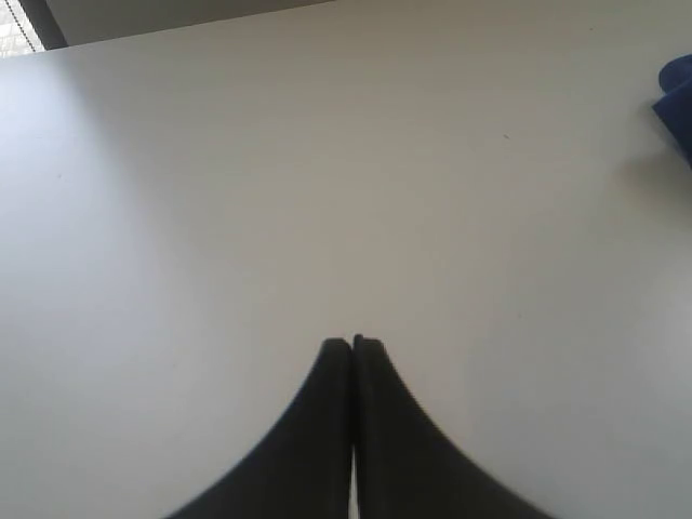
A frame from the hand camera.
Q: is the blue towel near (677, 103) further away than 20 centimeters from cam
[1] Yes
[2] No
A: 1
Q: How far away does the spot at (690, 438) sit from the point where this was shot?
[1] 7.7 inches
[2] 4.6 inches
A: 1
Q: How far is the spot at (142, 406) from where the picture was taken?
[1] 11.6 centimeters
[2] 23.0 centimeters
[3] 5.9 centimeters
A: 2
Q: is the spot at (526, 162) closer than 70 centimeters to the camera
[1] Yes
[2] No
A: 1
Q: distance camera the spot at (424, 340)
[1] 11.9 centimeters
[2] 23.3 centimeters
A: 2
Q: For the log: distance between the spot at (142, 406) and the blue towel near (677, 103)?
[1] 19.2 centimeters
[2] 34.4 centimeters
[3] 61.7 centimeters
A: 2
